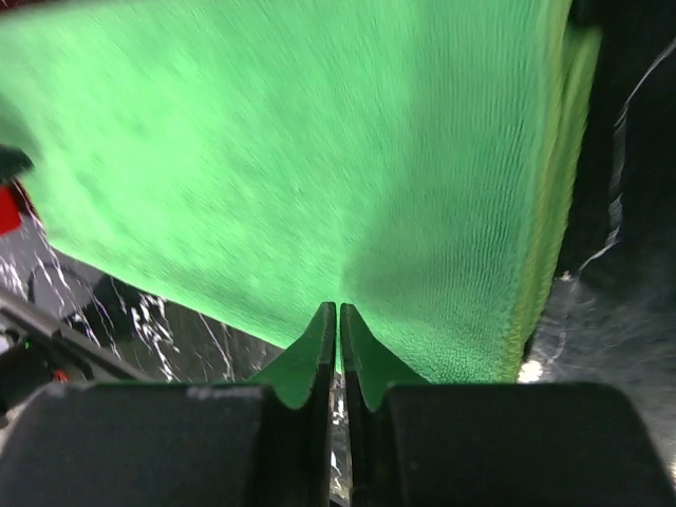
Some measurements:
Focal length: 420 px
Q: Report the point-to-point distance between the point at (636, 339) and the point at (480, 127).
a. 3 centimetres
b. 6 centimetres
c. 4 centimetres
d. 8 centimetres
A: d.
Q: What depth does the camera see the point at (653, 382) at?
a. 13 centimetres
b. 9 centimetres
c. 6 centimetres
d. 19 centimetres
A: a.
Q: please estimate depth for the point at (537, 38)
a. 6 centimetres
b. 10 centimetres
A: b.
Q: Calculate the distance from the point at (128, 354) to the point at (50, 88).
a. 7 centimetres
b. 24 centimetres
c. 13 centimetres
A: b.
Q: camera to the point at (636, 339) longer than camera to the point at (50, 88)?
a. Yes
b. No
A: b.
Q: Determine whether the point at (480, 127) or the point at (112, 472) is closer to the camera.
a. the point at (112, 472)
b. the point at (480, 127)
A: a.
